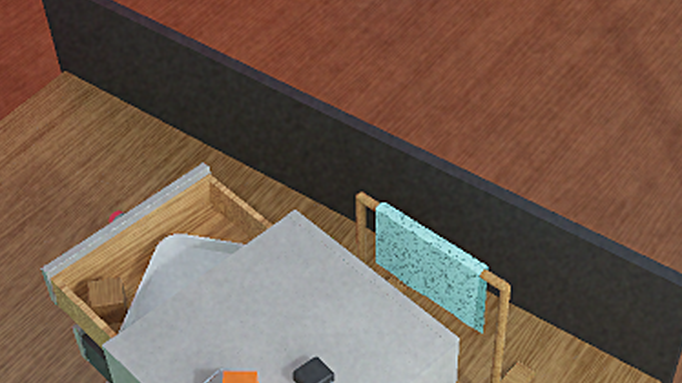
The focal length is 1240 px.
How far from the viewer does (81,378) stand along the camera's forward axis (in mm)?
1774

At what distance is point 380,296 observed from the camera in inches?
56.29

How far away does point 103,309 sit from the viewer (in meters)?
1.487

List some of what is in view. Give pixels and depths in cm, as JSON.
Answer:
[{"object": "cube", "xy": [108, 300], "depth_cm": 148.7}, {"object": "charger", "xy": [314, 378], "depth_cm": 133.2}]

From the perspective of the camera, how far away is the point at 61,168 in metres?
2.067

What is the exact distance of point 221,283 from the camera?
57.11 inches

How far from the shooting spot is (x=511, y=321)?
1.819 metres

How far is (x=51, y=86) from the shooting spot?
7.243 feet

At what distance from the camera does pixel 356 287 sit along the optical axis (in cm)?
144.0
